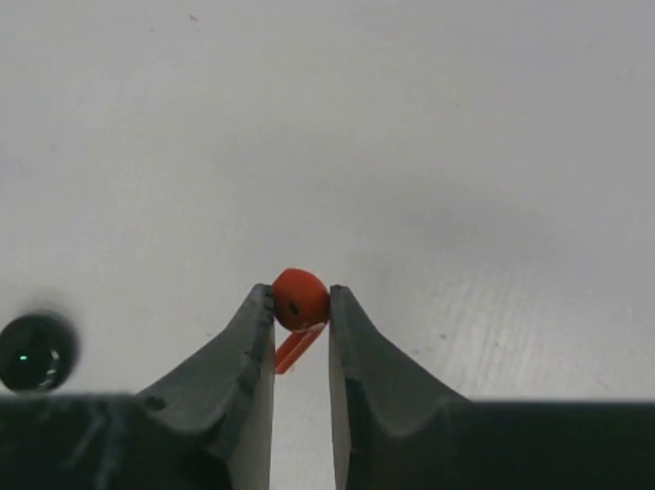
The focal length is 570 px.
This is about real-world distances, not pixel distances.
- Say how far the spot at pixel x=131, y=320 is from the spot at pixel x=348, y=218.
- 0.144 meters
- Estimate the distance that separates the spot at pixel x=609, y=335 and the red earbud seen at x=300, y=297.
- 0.234 meters
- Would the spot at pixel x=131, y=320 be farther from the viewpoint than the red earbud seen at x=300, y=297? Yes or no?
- Yes
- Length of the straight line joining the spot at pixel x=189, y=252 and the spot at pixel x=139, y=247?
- 0.032 meters
